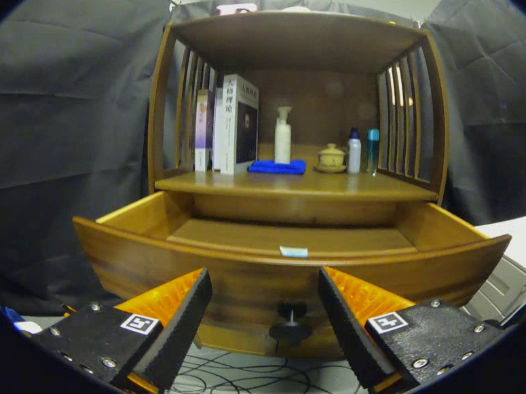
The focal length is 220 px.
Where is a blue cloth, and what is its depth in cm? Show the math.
Position in the image: (265, 166)
Opposite edges: (249, 166), (305, 166)
Size in the image = 305 − 249 = 56 px
Real size ≈ 13.7 cm
Distance = focal length × real size ÷ size in the image = 220 × 13.7 ÷ 56 = 53.8 cm
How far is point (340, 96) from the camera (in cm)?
61.6
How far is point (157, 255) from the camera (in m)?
0.16
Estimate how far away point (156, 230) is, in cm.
34.1
